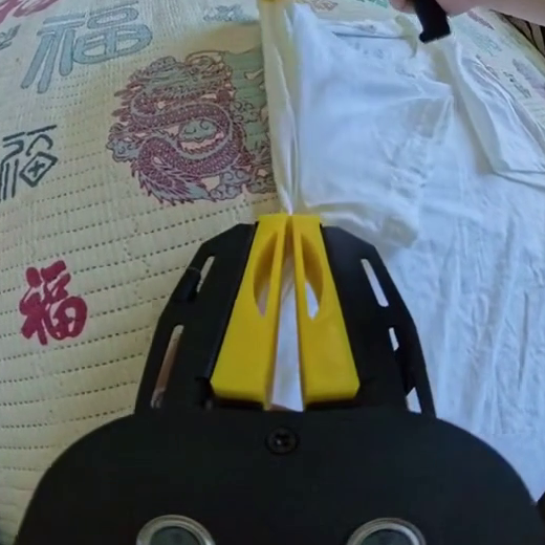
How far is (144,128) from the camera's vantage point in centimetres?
18.7

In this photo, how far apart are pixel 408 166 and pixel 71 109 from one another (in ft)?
0.932

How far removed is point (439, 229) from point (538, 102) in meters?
0.438

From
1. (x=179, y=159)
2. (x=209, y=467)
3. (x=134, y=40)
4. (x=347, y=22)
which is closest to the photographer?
(x=209, y=467)

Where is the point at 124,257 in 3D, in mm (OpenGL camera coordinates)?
(-87, 6, -163)

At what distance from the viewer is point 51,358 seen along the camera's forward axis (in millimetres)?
140

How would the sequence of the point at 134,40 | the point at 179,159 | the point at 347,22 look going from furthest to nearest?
the point at 347,22 > the point at 134,40 > the point at 179,159

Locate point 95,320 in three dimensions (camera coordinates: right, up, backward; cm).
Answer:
(-9.9, -3.1, -15.1)

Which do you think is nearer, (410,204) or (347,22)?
(410,204)

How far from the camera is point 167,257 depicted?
6.61 inches

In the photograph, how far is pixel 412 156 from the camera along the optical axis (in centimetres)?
21.6

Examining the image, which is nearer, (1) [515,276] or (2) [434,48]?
(1) [515,276]

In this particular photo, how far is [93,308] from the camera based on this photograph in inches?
6.01

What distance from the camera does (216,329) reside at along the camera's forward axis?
0.260 feet

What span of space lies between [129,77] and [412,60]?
32.2 cm

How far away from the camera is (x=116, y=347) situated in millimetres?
150

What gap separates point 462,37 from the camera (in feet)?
1.107

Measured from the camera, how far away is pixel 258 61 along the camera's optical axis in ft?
0.741

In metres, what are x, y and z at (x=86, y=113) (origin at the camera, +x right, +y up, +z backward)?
(-0.152, 0.117, -0.184)

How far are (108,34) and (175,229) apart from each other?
0.827ft

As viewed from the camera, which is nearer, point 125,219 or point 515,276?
point 125,219

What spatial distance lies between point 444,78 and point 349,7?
17.2 centimetres

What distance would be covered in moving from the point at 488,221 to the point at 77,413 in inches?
13.01
